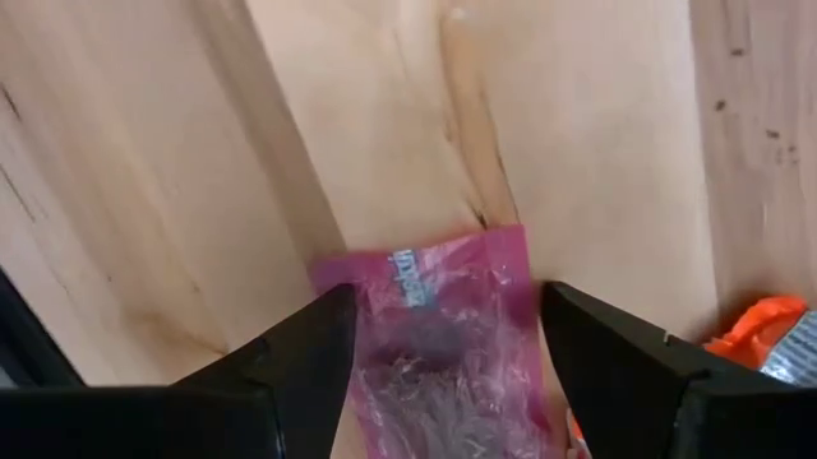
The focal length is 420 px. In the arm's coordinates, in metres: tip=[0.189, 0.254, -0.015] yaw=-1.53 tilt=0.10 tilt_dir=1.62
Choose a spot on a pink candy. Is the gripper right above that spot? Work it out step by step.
Pink candy: pixel (439, 318)
Where the gripper would land: (456, 299)
Error right in the image ~ -0.004 m
Error up in the image ~ -0.003 m
Image right, in the arm's axes = (cos(yaw), sin(yaw)) = (cos(-1.53), sin(-1.53)) = (0.041, -0.999)
Image up, in the arm's axes = (-sin(yaw), cos(yaw)) = (0.999, 0.041)
Move = error right * image right + error up * image up = -0.004 * (0.041, -0.999) + (-0.003) * (0.999, 0.041) = (-0.003, 0.004) m
Target = tip + move = (0.189, 0.254) + (-0.003, 0.004) = (0.186, 0.258) m
Length of the move = sqrt((-0.003)**2 + 0.004**2) = 0.005 m
Lined up (within 0.02 m)? 0.005 < 0.02, so yes
